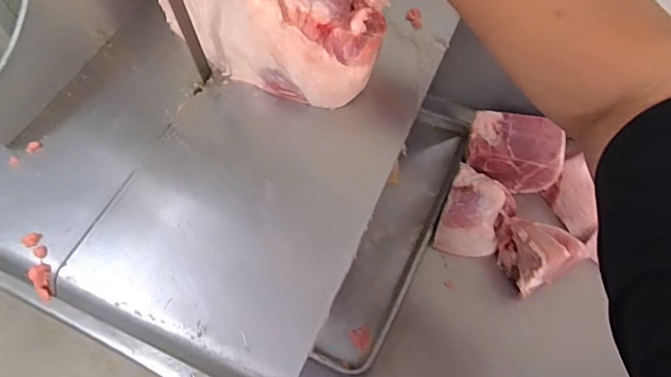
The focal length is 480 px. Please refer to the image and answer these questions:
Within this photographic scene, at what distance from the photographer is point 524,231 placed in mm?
630

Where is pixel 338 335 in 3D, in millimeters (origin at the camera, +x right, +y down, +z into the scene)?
(6, 194, 656)

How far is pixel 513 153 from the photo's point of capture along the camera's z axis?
70.3 cm

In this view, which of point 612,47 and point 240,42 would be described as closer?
point 612,47

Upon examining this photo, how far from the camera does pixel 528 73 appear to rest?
1.030ft

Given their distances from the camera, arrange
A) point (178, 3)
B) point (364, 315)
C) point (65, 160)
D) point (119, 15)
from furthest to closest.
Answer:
1. point (364, 315)
2. point (119, 15)
3. point (65, 160)
4. point (178, 3)

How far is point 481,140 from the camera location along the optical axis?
71.5cm

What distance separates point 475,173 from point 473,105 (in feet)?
0.523

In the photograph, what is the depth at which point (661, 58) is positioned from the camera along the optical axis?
0.265m

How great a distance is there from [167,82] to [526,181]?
0.552m

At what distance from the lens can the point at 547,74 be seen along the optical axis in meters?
0.304

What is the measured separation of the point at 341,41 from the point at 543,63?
0.148 m

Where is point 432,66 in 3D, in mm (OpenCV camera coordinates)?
(88, -111, 428)

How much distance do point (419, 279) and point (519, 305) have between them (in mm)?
145

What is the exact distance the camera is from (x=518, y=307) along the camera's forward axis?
69.5 centimetres

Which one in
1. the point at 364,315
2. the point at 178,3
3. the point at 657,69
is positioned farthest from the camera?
the point at 364,315

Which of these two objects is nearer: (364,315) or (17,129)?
(17,129)

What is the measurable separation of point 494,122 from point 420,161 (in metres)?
0.145

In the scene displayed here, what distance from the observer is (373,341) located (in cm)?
66.1

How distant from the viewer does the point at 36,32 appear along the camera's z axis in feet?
1.308

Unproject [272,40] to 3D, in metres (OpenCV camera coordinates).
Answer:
(-0.048, -0.117, 0.373)

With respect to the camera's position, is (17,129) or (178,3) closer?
(178,3)

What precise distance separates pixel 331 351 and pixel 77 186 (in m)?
0.386
